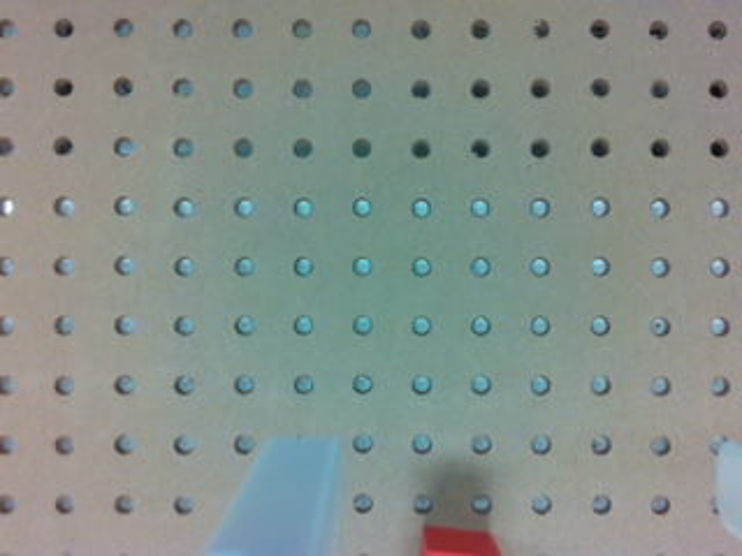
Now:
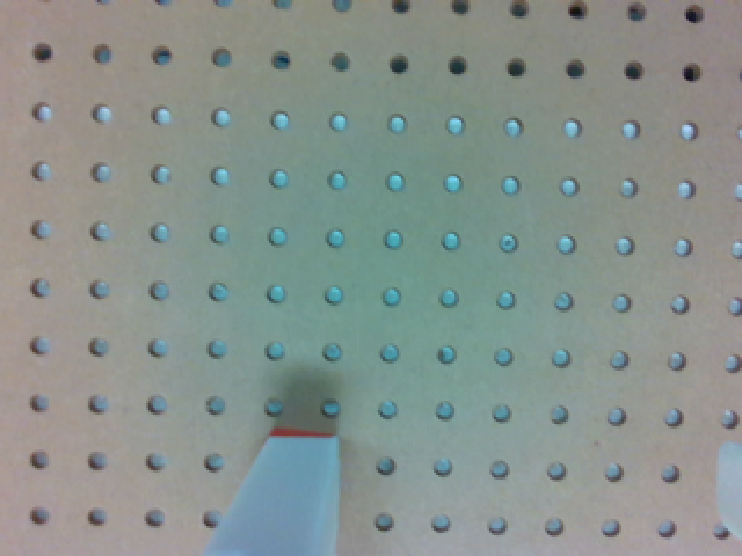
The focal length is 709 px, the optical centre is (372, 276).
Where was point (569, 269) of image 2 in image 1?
[724, 352]
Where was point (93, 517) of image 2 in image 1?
out of view
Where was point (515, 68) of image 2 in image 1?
[657, 148]
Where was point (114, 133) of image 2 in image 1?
[255, 226]
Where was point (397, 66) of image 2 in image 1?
[536, 149]
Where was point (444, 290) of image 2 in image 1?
[594, 377]
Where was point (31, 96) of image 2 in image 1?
[170, 192]
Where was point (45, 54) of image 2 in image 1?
[182, 149]
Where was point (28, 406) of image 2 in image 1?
[169, 510]
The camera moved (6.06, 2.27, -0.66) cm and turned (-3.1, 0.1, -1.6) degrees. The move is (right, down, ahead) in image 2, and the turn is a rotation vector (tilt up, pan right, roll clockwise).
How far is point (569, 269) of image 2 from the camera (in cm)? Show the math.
Match in image 1: (724, 352)
Lens distortion: small
With the camera's turn undone = (724, 352) rotated by (3.1, -0.1, 1.6) degrees = (719, 323)
Disparity in x = 719 - 569 = 150 px
Pixels from centre = 719 - 372 = 347 px
Depth = (focal length · move right - pixels from centre · move ahead) / disparity = (709 · 6.06 - 347 · (-0.66)) / 150 = (4296.54 - (-229.02)) / 150 = 4525.56 / 150 = 30.2 cm
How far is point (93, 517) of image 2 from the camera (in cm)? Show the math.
Match in image 1: out of view, so can't triangulate
Depth ≈ 31.3 cm
